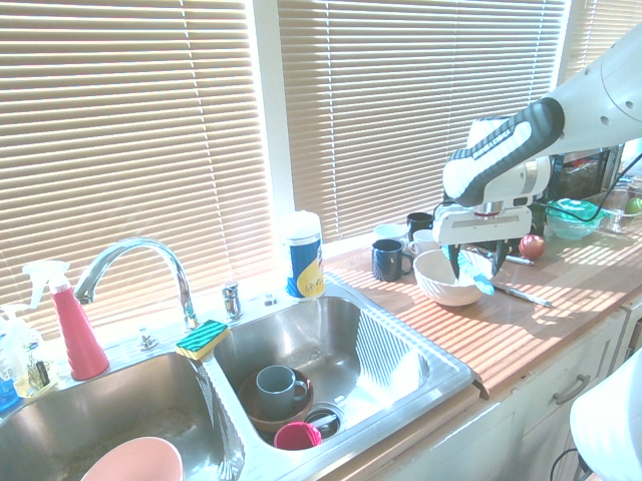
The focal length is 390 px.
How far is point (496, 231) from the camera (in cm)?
81.5
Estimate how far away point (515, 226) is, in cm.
81.2
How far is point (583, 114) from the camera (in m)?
0.454
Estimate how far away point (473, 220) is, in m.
0.805
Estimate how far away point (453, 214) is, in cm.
79.4
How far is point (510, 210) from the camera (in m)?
0.783
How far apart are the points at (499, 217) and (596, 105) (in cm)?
38.2
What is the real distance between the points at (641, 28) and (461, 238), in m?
0.477
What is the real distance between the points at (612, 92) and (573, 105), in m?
0.043
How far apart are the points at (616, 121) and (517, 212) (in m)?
0.370
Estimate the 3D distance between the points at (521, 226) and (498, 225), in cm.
4.9
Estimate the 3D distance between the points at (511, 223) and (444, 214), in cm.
14.3
